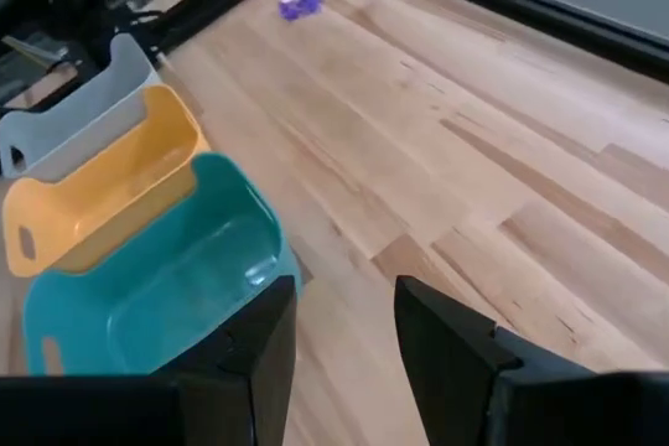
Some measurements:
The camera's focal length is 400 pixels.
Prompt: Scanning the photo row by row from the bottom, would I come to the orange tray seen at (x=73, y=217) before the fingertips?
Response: No.

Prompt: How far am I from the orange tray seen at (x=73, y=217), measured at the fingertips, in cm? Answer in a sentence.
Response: The gap is 44cm.

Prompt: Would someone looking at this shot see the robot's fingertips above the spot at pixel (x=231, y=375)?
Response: Yes.

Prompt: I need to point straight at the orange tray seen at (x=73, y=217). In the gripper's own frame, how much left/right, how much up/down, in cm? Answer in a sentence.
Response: Go 28cm left and 10cm down.

